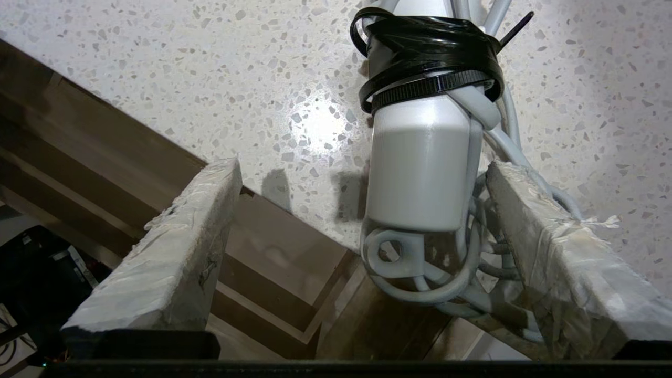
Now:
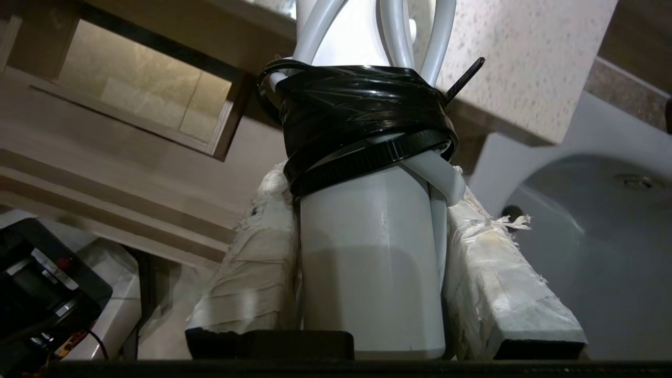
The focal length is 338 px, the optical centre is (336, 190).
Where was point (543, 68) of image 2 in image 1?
[669, 282]
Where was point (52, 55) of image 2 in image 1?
hidden
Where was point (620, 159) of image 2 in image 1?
out of view
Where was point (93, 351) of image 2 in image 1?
hidden
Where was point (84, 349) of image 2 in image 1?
hidden
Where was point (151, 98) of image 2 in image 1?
hidden
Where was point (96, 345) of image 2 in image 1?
hidden
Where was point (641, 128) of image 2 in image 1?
out of view
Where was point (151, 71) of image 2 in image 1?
hidden
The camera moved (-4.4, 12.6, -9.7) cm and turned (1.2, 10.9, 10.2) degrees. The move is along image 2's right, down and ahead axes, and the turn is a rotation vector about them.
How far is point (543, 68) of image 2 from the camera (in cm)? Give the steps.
Match in image 1: (669, 282)
Lens distortion: small
Without the rotation = (669, 282) rotated by (-1.2, -10.9, -10.2) degrees = (572, 229)
Disparity in y = 229 - 68 = 161 px
Pixels from centre = 229 - 190 = 39 px
Depth = (focal length * move down - pixels from centre * move ahead) / disparity = (338 * 12.6 - 39 * (-9.7)) / 161 = (4258.8 - (-378.3)) / 161 = 4637.1 / 161 = 28.8 cm
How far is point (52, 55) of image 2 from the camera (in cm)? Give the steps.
Match in image 1: hidden, so can't triangulate
Depth by eye ≈ 73.2 cm
